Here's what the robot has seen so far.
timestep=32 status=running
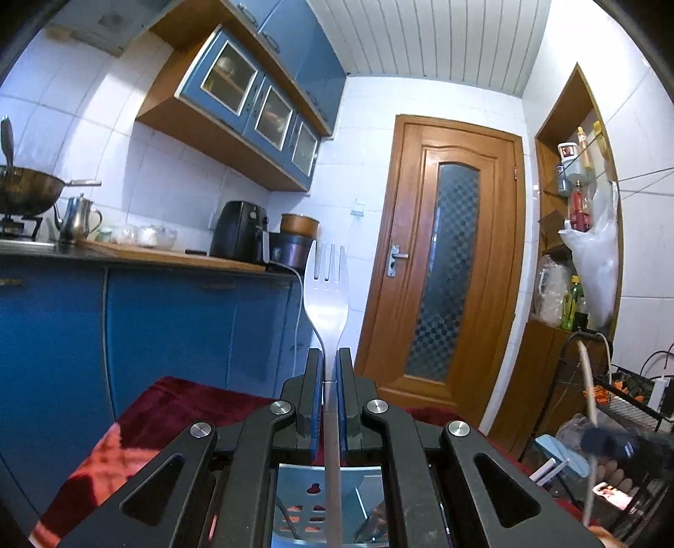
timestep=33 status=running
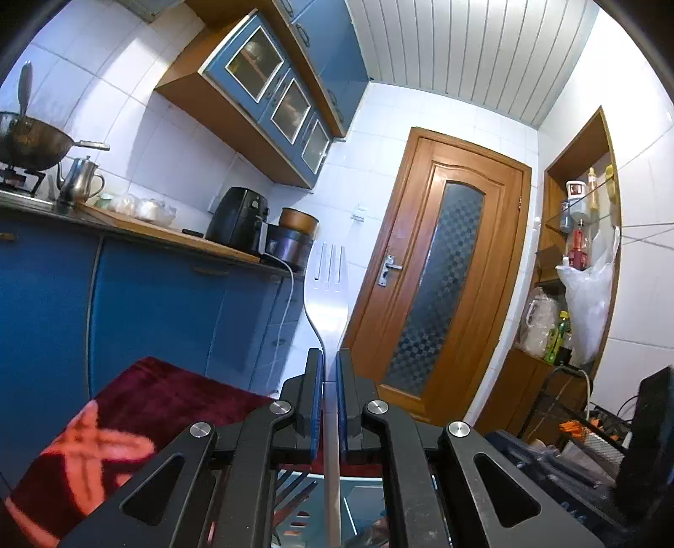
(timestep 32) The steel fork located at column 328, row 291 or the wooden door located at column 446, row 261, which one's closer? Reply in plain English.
The steel fork sits closer.

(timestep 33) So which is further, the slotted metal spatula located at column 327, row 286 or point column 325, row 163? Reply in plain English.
Point column 325, row 163, it's more distant.

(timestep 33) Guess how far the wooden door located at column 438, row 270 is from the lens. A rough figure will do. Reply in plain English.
Close to 138 centimeters.

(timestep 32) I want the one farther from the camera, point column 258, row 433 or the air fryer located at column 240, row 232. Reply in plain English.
The air fryer located at column 240, row 232.

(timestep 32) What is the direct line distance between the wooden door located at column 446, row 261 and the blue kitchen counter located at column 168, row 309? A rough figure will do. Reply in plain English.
Looks like 133 centimeters.

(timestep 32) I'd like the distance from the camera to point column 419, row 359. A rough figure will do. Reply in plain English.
Close to 139 centimeters.

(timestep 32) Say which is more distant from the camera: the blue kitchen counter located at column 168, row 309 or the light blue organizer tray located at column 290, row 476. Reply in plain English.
The blue kitchen counter is farther.

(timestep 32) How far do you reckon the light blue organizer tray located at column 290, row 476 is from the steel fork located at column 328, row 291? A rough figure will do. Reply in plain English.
I get 12 centimeters.

